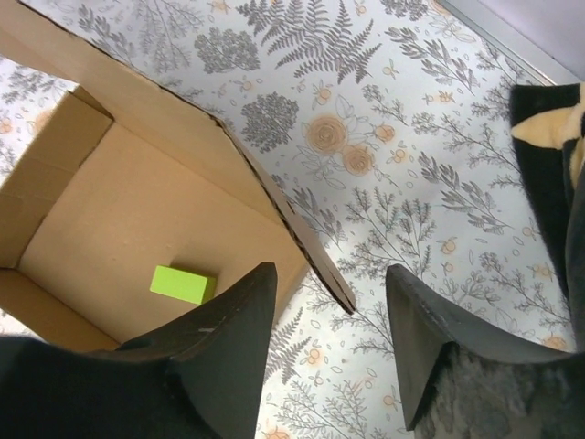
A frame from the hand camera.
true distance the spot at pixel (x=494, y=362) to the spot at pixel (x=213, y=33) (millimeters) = 450
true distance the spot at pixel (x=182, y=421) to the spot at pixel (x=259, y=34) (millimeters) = 423
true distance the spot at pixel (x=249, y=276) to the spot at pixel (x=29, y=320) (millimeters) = 317
